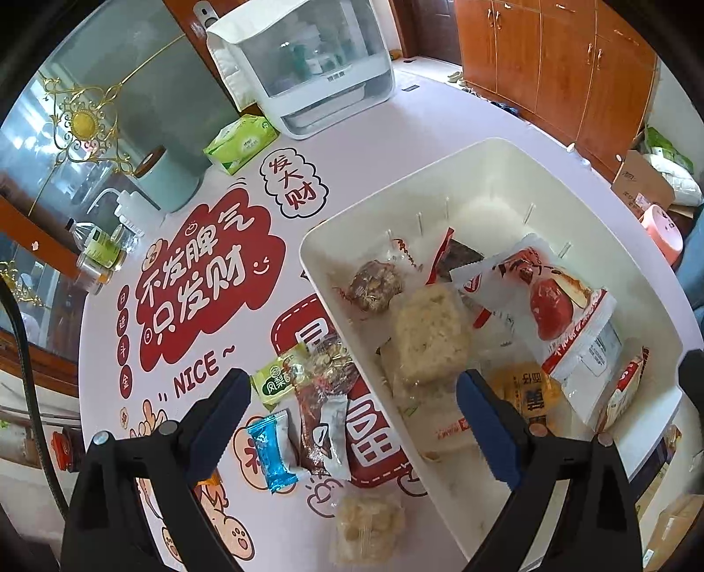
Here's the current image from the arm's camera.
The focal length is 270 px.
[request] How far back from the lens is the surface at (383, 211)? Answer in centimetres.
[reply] 23.5 cm
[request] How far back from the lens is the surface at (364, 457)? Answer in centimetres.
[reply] 21.7 cm
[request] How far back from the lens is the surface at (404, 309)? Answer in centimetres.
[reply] 21.8 cm
